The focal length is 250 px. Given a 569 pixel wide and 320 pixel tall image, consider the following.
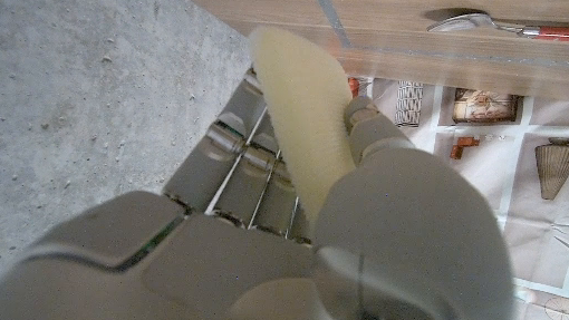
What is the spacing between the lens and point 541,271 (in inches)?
22.24

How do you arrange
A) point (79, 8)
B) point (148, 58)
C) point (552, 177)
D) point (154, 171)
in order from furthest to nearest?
point (552, 177)
point (154, 171)
point (148, 58)
point (79, 8)

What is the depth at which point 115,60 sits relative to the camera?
1.060 feet

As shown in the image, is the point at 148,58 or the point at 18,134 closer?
the point at 18,134

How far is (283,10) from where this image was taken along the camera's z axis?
36.5 cm

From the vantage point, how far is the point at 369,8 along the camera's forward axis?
0.305 metres

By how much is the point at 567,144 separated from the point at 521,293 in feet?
1.159

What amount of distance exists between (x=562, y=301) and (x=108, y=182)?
970mm

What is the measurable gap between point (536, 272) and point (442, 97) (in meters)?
0.462

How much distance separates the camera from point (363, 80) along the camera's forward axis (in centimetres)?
72.6

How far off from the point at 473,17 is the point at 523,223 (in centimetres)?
57.4

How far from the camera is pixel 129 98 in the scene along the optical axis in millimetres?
349

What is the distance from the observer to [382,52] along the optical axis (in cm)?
46.7

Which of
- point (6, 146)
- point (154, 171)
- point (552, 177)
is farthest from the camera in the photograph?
point (552, 177)

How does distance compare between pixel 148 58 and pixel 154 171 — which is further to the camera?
pixel 154 171

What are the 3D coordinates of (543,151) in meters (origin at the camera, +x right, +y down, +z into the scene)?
(0.612, -0.019, 0.554)

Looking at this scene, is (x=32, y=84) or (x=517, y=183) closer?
(x=32, y=84)

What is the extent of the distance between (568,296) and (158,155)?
3.078 ft

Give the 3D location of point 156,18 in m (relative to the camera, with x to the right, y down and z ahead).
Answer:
(-0.177, -0.182, 0.362)

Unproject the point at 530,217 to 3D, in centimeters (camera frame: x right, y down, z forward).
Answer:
(60.1, 13.1, 57.0)

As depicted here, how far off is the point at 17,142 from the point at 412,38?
0.490m

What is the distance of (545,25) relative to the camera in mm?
260

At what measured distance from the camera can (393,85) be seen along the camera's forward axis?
68.8cm
